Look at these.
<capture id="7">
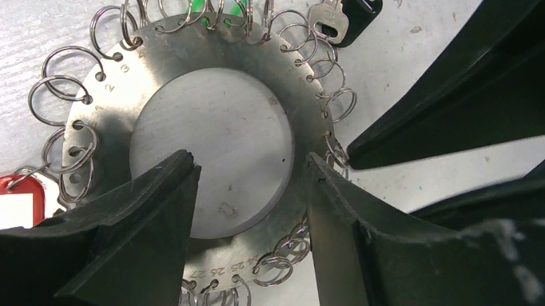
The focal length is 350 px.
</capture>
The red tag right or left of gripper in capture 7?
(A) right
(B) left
B
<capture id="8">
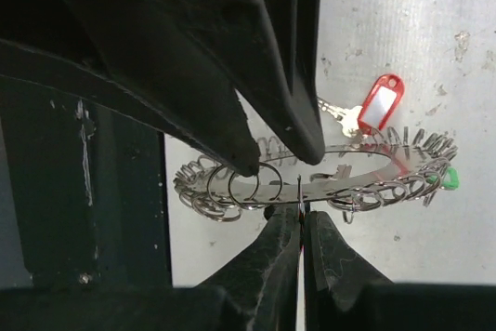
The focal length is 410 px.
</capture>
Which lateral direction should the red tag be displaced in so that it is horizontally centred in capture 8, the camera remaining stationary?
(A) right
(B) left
B
